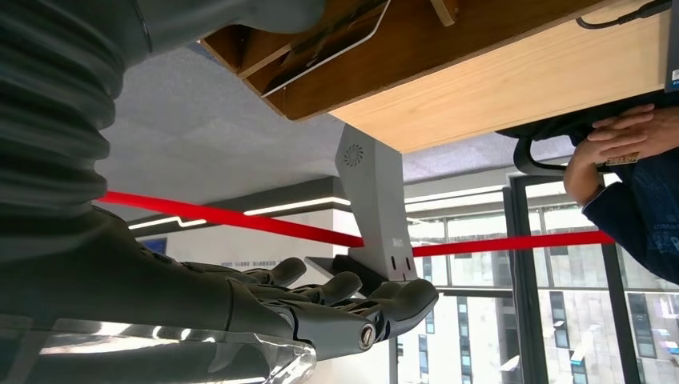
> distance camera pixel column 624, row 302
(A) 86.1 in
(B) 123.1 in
B
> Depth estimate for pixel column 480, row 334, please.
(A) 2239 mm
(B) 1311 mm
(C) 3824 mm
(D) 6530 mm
C
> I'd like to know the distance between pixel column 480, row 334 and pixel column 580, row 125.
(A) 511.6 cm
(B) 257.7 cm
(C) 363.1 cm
C
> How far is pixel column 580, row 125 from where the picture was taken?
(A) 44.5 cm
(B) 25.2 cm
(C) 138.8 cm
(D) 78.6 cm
D
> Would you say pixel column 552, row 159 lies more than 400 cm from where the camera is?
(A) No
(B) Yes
A
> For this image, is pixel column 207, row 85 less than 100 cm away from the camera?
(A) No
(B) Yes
A
